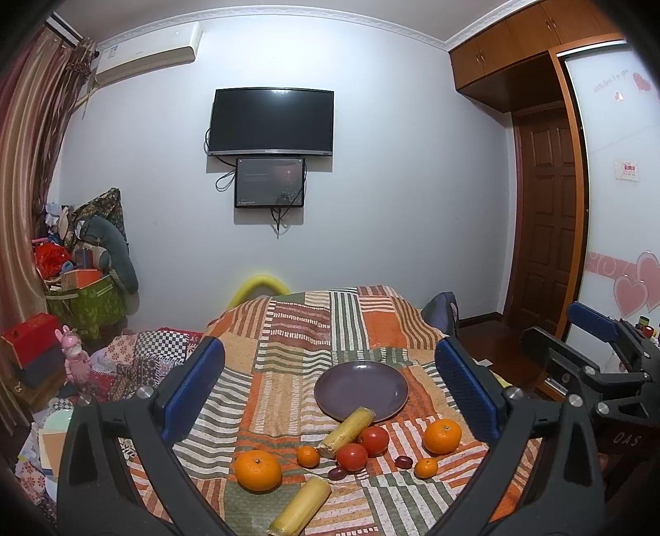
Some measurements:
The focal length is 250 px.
Which is nearer to the camera, would you say: the white wall located at (392, 164) or the spot at (480, 269)?
=> The white wall located at (392, 164).
Is the camera more than 1.9 m away from the spot at (253, 263)?
=> No.
In three-dimensional space, how far apart are the purple plate located at (361, 390) and the white wall located at (392, 164), in m?
=> 1.44 m.
How far away from the viewer does the television located at (270, 121) sit, in m?
=> 1.26 m.
Need to know how much deeper the spot at (437, 115) is than the purple plate located at (361, 390). In m, please.
=> 1.04 m.
The spot at (241, 156) vs the spot at (295, 275), which is nearer the lens?
=> The spot at (241, 156).
At what distance from the camera does the spot at (519, 117) appear, in m?
=> 1.52 m.
How far apart are the television located at (270, 121) and the spot at (437, 115) in real space, point to point, in m?
=> 1.22 m.
